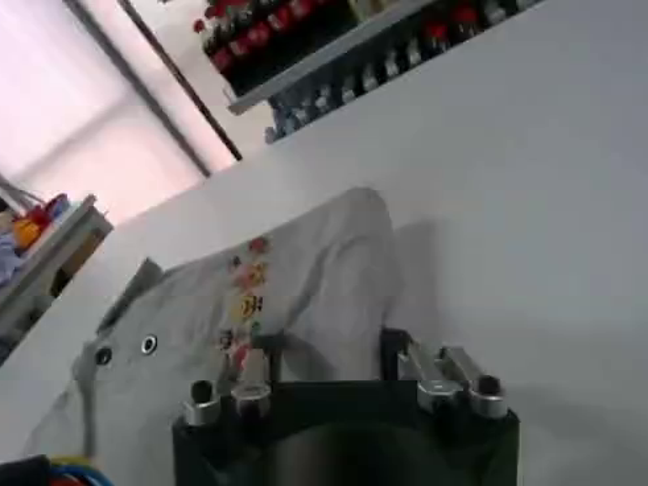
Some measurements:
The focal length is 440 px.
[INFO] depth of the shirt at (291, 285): 271 mm
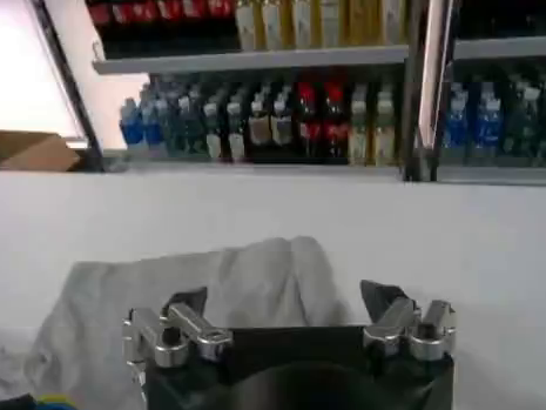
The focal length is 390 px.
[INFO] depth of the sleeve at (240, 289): 251 mm
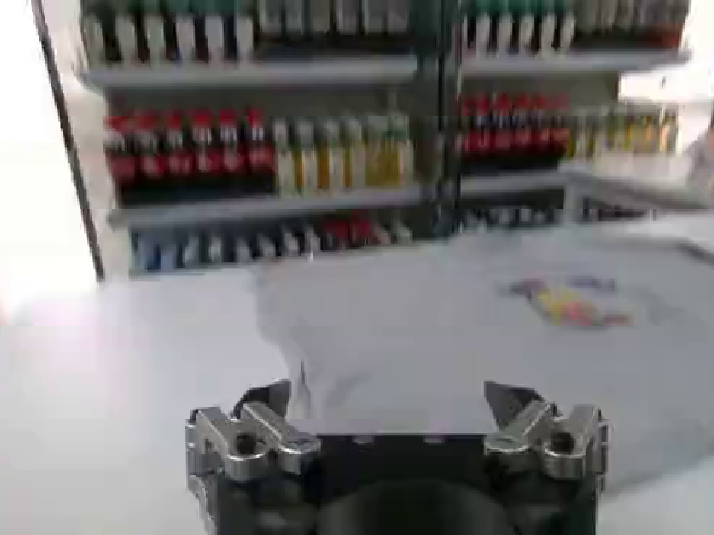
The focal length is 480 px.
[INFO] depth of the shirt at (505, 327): 472 mm
